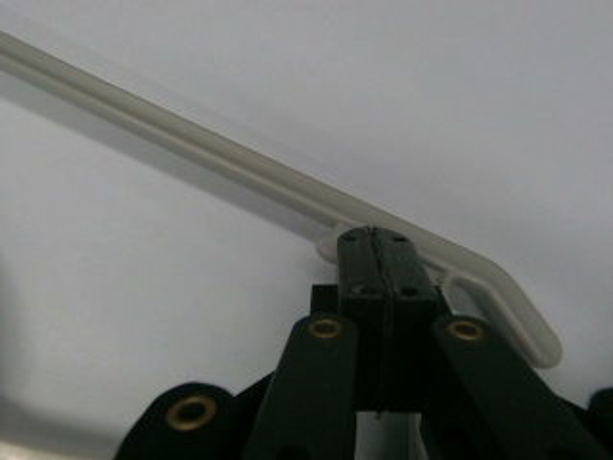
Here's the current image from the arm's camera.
camera distance: the spot at (558, 349) less than the spot at (382, 202)?
(a) No
(b) Yes

b

How long would a straight line from the bar at (213, 144) to the spot at (399, 75) be?
(a) 34mm
(b) 72mm
(c) 151mm

b

How distant is the spot at (278, 344) from the spot at (558, 349)?
(a) 257mm
(b) 71mm
(c) 488mm
(d) 136mm

b

how far between the spot at (382, 202) and the spot at (22, 391)
(a) 210mm
(b) 413mm
(c) 107mm
(d) 811mm

c

I'm trying to tell which is farther from the camera, the spot at (278, 344) or the spot at (541, 190).
(a) the spot at (278, 344)
(b) the spot at (541, 190)

b

What's the camera depth reading for the bar at (213, 144)?
(a) 135mm
(b) 246mm

a

If I drew a straight line from the spot at (543, 81) to the spot at (541, 190), how long would it be?
(a) 209mm
(b) 49mm
(c) 79mm
(d) 129mm

b

Need depth of the spot at (399, 75) from the camera.
(a) 76mm
(b) 583mm
(c) 296mm
(d) 150mm

d

